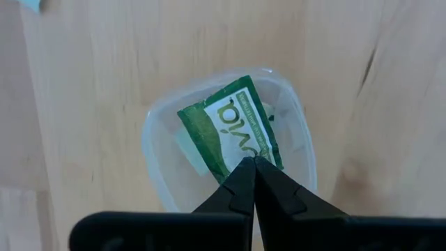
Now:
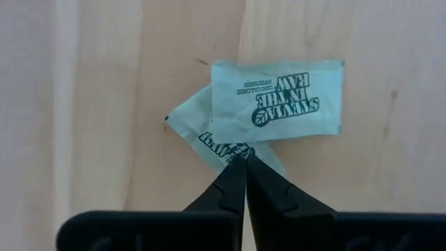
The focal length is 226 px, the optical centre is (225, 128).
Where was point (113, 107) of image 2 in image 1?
out of view
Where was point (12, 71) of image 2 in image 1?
out of view
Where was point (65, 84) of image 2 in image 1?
out of view
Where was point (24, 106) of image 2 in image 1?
out of view
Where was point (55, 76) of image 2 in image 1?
out of view
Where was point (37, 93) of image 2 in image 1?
out of view
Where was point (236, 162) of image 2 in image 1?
on the gripper
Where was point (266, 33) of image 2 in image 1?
out of view
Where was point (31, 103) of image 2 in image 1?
out of view
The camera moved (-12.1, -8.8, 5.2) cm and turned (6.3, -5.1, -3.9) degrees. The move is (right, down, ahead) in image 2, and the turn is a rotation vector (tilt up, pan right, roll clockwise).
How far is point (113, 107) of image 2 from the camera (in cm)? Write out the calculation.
Same point in image 1: out of view, so can't triangulate
Estimated depth ≈ 11.9 cm
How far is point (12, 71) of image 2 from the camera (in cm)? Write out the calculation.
Same point in image 1: out of view, so can't triangulate
Estimated depth ≈ 12.4 cm
